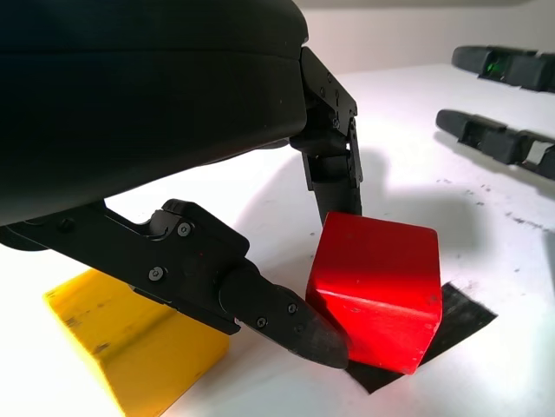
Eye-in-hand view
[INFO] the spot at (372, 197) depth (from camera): 0.280 m.
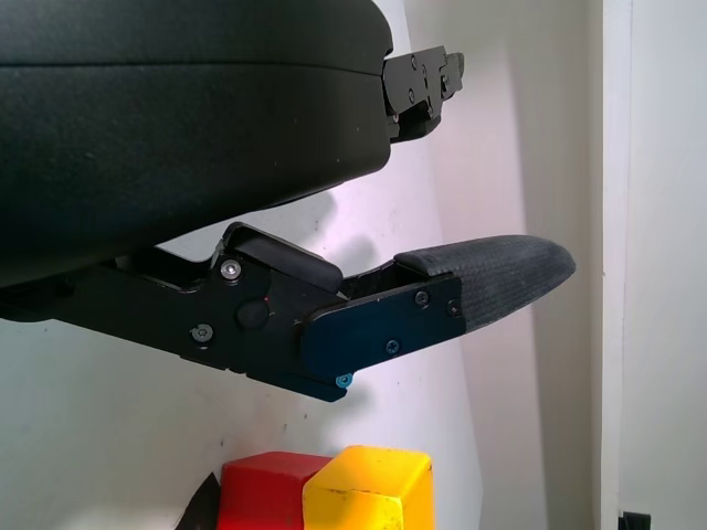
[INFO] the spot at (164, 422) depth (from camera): 0.189 m.
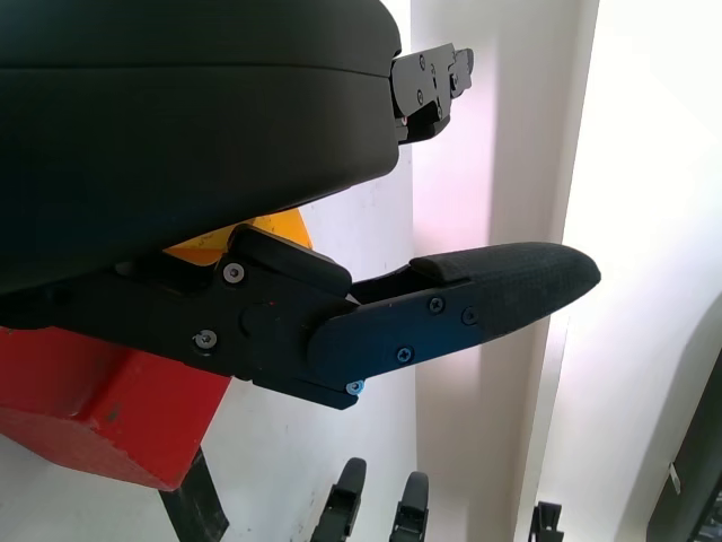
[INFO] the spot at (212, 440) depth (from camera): 0.231 m.
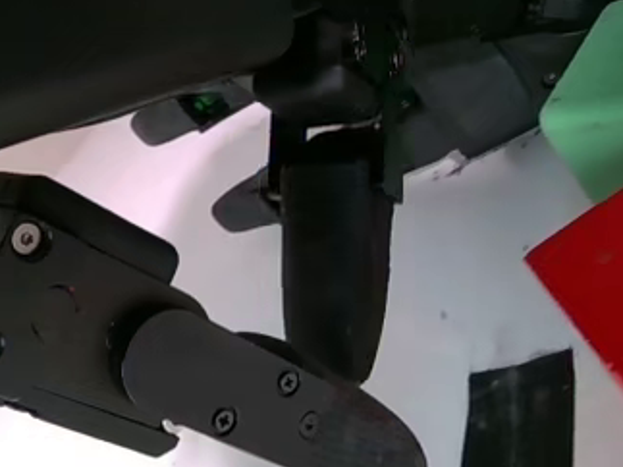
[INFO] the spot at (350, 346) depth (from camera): 0.155 m.
